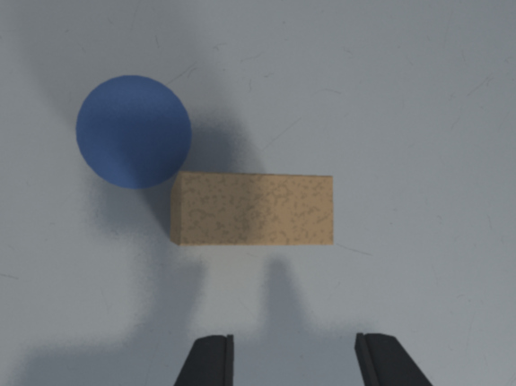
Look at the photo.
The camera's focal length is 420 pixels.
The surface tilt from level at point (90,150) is 57°.
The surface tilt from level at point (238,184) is 0°.
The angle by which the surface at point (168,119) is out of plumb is 55°.
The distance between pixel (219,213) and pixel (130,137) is 2.3 inches.
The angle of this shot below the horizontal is 75°.
